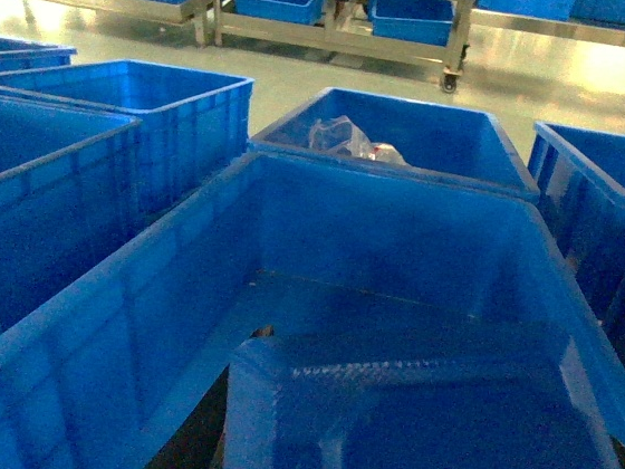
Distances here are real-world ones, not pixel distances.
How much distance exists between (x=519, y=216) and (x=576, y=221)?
0.710ft

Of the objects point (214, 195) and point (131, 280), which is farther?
point (214, 195)

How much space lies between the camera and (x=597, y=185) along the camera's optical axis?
542 mm

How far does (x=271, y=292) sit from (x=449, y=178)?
0.247m

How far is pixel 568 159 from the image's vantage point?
0.664 m

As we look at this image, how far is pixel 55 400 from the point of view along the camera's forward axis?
24.8cm

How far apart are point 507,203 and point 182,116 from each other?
1.650 ft

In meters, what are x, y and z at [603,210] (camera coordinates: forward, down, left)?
(0.529, -0.029, -0.353)

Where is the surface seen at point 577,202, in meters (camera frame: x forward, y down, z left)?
(0.614, -0.045, -0.372)

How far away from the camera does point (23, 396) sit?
226mm

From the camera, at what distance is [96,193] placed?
52.9 centimetres

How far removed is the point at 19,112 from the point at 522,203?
0.645 meters

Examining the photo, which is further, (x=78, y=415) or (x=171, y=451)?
(x=78, y=415)

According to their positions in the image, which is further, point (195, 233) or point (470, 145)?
point (470, 145)

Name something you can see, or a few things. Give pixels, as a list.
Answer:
- large empty blue bin (338,239)

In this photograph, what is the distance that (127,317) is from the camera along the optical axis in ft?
1.005

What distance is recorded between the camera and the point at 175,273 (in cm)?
36.5

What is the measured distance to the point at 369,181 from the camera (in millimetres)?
509
